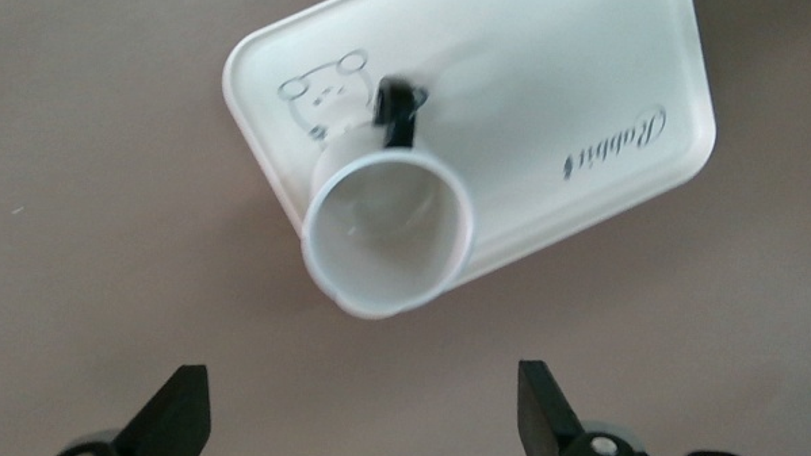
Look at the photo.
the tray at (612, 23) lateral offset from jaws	Right: 0.155 m.
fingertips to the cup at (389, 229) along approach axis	0.213 m.
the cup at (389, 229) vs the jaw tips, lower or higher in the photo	Higher.
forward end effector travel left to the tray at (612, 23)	0.206 m.
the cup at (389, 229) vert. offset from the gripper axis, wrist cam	Up: 0.006 m.
